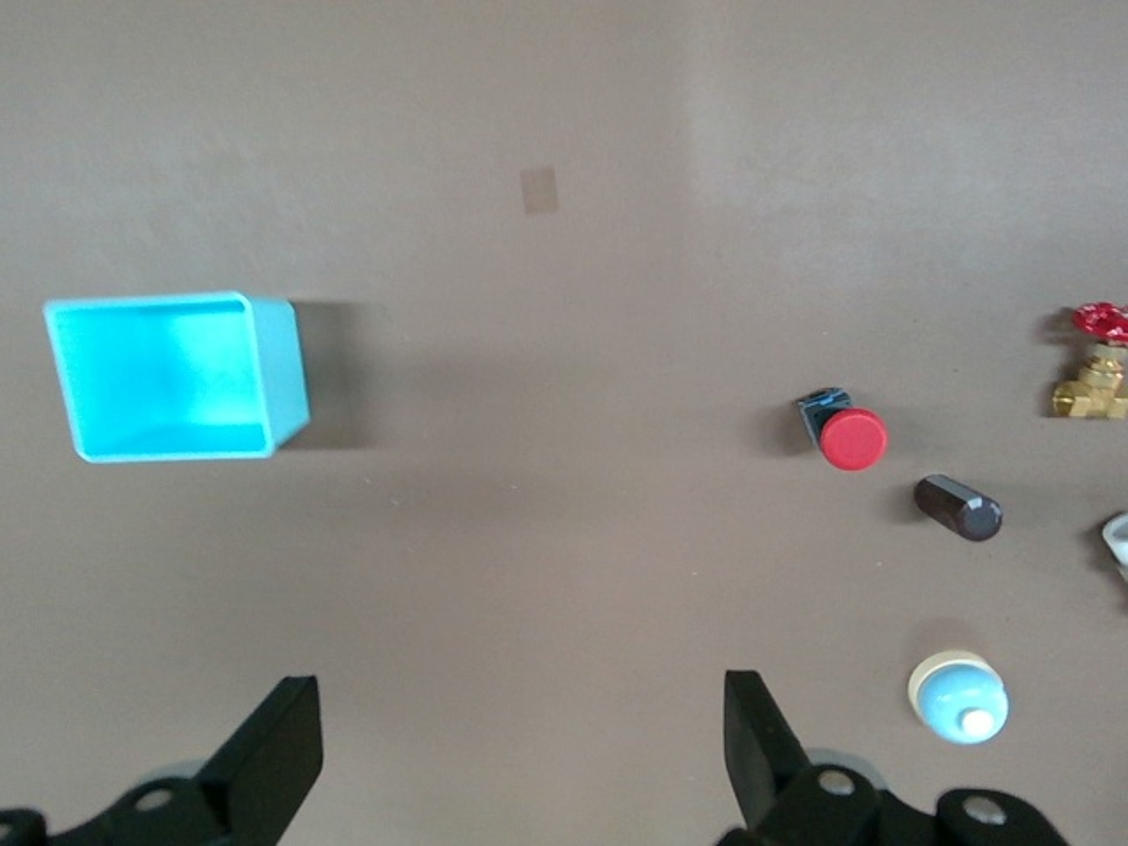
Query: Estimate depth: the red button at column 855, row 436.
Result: It's about 0.407 metres away.
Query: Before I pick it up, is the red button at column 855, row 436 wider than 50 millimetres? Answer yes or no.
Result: No
